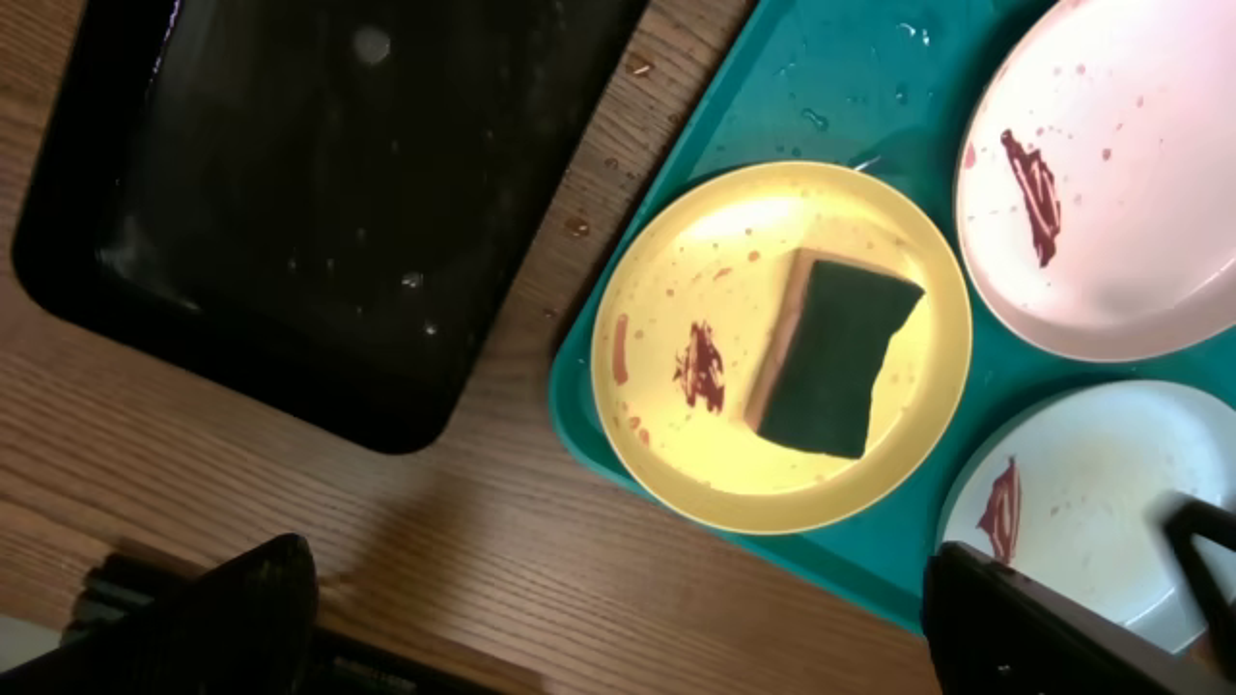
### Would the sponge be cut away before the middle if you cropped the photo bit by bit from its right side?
Yes.

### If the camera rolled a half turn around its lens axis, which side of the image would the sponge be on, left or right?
Left.

